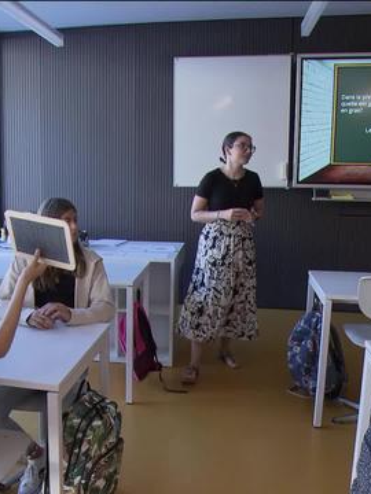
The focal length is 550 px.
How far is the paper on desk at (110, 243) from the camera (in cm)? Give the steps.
Endpoints: (88, 242), (127, 242)
Real size: about 26.8 cm
Size in the image = 127 - 88 = 39 px
Depth = focal length * real size / size in the image = 550 * 26.8 / 39 = 377.9 cm
